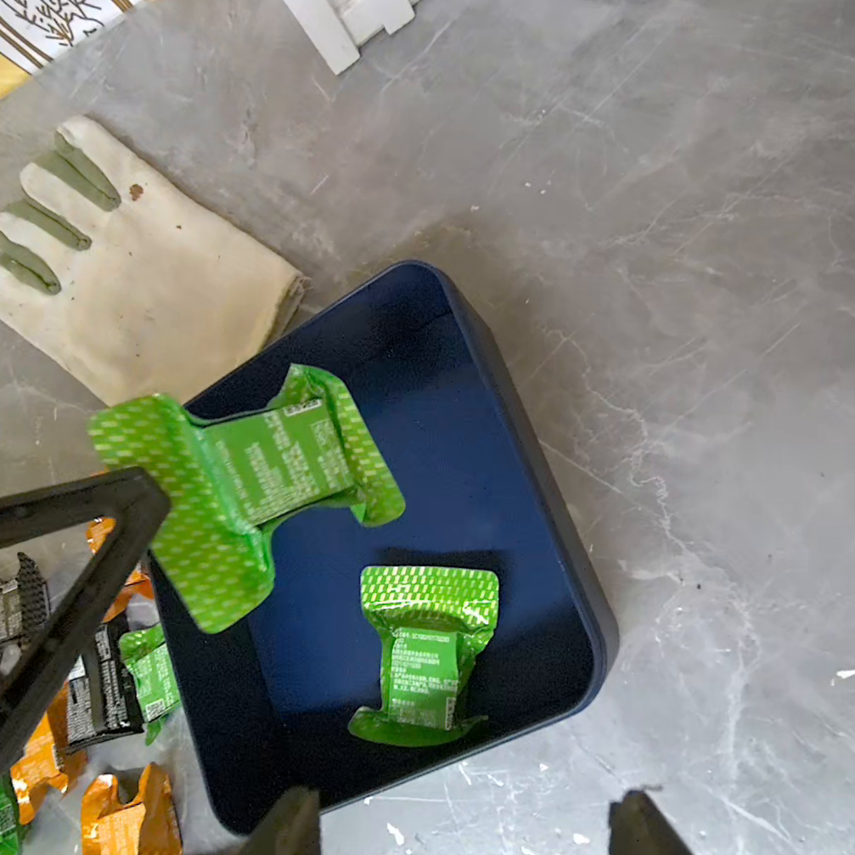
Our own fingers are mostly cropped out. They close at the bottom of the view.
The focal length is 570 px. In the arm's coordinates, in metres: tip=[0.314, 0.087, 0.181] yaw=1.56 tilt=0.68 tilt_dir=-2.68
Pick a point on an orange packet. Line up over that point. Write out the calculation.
Orange packet: pixel (128, 833)
Spot straight below the gripper: (583, 665)
Gap right in the picture ≈ -0.246 m
Gap up in the picture ≈ -0.097 m
Picture right, in the arm's axes = (cos(yaw), sin(yaw)) = (cos(1.56), sin(1.56)) = (0.011, 1.000)
Picture up, in the arm's axes = (-sin(yaw), cos(yaw)) = (-1.000, 0.011)
Move = gap right × picture right + gap up × picture up = -0.246 × (0.011, 1.000) + (-0.097) × (-1.000, 0.011) = (0.094, -0.247) m
New position = tip + move = (0.314, 0.087) + (0.094, -0.247) = (0.408, -0.160) m
Distance to move = √(0.094² + (-0.247)²) = 0.264 m
Lined up already (within 0.02 m)? 0.264 ≥ 0.02, so no
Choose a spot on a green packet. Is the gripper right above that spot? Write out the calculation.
Green packet: pixel (429, 606)
Spot straight below the gripper: (583, 665)
Gap right in the picture ≈ -0.072 m
Gap up in the picture ≈ 0.023 m
Picture right, in the arm's axes = (cos(yaw), sin(yaw)) = (cos(1.56), sin(1.56)) = (0.011, 1.000)
Picture up, in the arm's axes = (-sin(yaw), cos(yaw)) = (-1.000, 0.011)
Move = gap right × picture right + gap up × picture up = -0.072 × (0.011, 1.000) + 0.023 × (-1.000, 0.011) = (-0.024, -0.072) m
New position = tip + move = (0.314, 0.087) + (-0.024, -0.072) = (0.290, 0.015) m
Distance to move = √((-0.024)² + (-0.072)²) = 0.076 m
Lined up (within 0.02 m)? 0.076 ≥ 0.02, so no
